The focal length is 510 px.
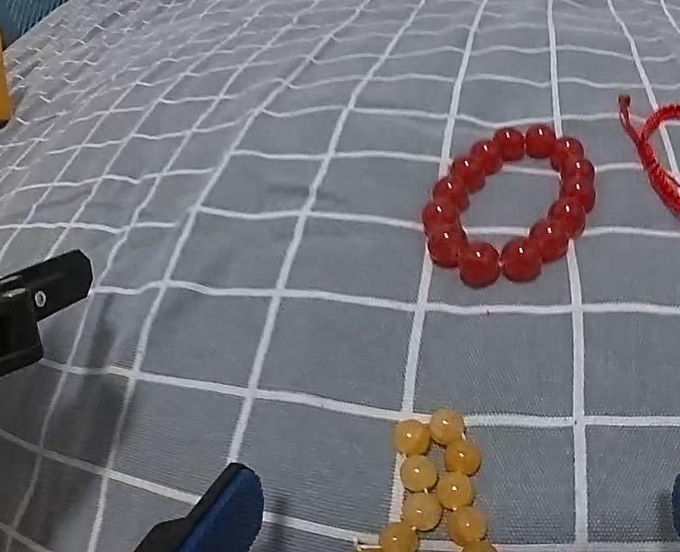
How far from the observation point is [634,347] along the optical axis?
0.13m

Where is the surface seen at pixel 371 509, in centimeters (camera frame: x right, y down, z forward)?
(0.6, 6.1, 12.4)

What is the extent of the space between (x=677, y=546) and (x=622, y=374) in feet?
0.17

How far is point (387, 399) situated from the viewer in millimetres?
143

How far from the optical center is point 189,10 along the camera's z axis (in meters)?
0.51

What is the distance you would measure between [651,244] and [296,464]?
136 mm

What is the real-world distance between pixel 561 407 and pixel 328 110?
7.06 inches

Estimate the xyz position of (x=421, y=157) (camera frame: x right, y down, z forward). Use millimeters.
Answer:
(32, -49, 205)

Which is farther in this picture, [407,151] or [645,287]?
[407,151]

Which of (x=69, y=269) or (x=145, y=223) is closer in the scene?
(x=69, y=269)

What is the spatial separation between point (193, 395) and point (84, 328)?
0.246ft

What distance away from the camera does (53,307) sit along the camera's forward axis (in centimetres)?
16.5

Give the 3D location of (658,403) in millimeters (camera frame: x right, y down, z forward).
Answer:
(87, 35, 118)

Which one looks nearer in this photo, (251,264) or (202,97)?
(251,264)

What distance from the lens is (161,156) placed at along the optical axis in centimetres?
26.5

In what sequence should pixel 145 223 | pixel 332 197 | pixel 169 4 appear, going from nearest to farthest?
1. pixel 332 197
2. pixel 145 223
3. pixel 169 4

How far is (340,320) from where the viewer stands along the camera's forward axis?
0.537 feet

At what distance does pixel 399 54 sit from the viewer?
0.915 ft

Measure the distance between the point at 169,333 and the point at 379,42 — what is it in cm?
22.2

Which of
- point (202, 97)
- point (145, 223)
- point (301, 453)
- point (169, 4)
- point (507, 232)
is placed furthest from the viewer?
point (169, 4)

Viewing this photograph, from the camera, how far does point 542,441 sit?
122mm

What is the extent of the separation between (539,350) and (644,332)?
3.4 centimetres

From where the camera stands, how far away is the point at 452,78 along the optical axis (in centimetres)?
24.5
